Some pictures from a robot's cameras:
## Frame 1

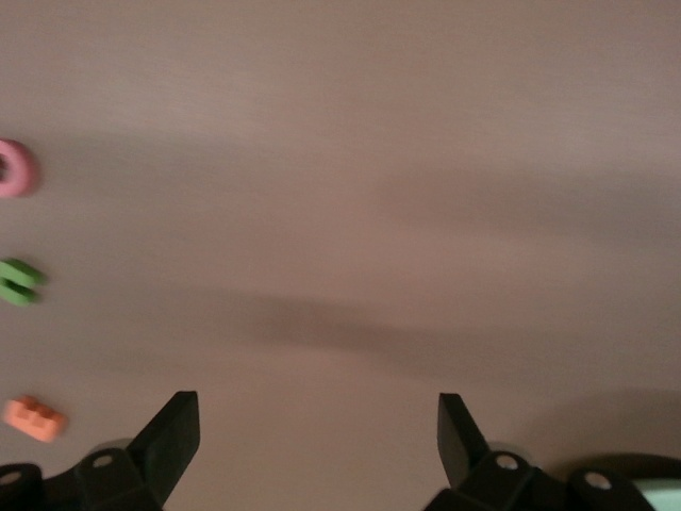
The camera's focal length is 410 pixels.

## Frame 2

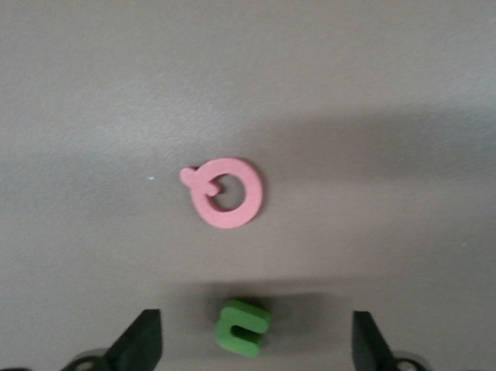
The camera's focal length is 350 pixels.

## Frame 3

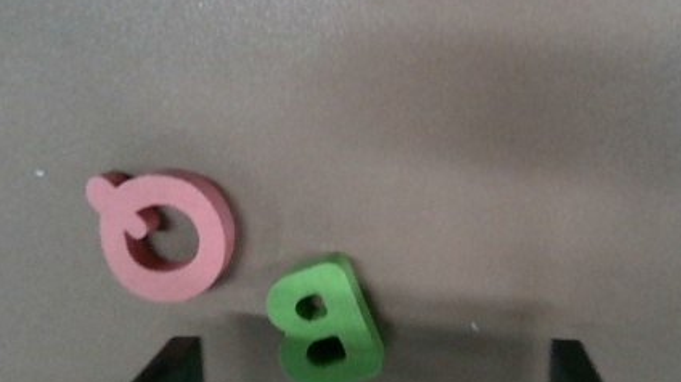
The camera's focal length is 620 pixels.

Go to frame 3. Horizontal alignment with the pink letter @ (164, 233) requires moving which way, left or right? Left
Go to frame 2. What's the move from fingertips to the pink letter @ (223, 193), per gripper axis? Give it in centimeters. 1.6 centimeters to the left / 6.6 centimeters up / 0.7 centimeters forward
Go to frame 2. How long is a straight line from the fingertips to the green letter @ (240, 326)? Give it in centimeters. 1.0 centimeters
